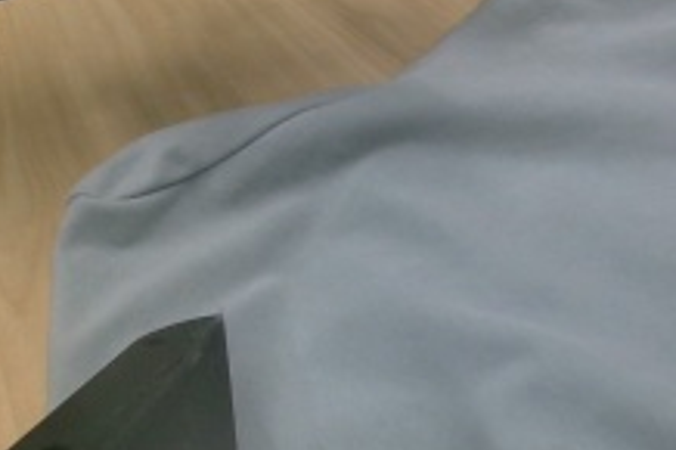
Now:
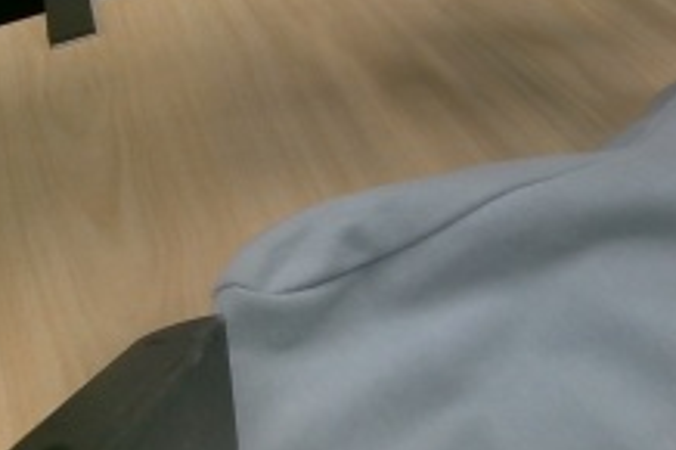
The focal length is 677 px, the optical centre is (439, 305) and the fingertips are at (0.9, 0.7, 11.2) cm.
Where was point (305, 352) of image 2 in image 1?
[142, 246]
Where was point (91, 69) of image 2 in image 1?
out of view
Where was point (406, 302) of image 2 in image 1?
[225, 205]
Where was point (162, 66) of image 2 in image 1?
[43, 56]
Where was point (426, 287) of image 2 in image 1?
[239, 192]
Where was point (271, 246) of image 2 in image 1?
[112, 166]
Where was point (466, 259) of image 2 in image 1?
[268, 167]
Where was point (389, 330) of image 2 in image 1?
[209, 226]
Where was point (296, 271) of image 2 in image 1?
[131, 183]
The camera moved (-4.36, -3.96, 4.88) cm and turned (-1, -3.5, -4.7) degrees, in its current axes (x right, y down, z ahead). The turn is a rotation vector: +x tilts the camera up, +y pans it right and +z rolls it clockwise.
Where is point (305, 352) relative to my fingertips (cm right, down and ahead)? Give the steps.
Match in image 1: (142, 246)
Lens distortion: small
Without the rotation = (142, 246) rotated by (1, 3.5, 4.7) degrees = (196, 214)
Disparity in y = 214 - 352 = -138 px
Pixels from centre = 214 - 305 = -91 px
Depth = (focal length * move down - pixels from centre * move ahead) / disparity = (677 * (-3.96) - (-91) * 4.88) / (-138) = (-2680.92 - (-444.08)) / (-138) = -2236.84 / (-138) = 16.2 cm
Right of the camera = (x - centre x) * depth / focal length = (305 - 439) * 16.2 / 677 = -3.2 cm
Down from the camera = (y - centre y) * depth / focal length = (352 - 305) * 16.2 / 677 = 1.1 cm
From the fingertips = (right, down, depth) - fingertips = (-3.2, 1.1, 16.2) - (0.9, 0.7, 11.2) = (-4.1, 0.4, 5.0) cm
If I closed now, would that point be between the fingertips? no
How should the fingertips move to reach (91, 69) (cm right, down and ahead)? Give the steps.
Match in image 1: out of view, so can't triangulate
Depth ≈ 28.0 cm
Right of the camera ≈ -14.5 cm
Down from the camera ≈ -9.9 cm
From the fingertips = (right, down, depth) - fingertips = (-14.5, -9.9, 28.0) - (0.9, 0.7, 11.2) = (-15.4, -10.6, 16.8) cm
If I closed now, would that point be between the fingertips? no
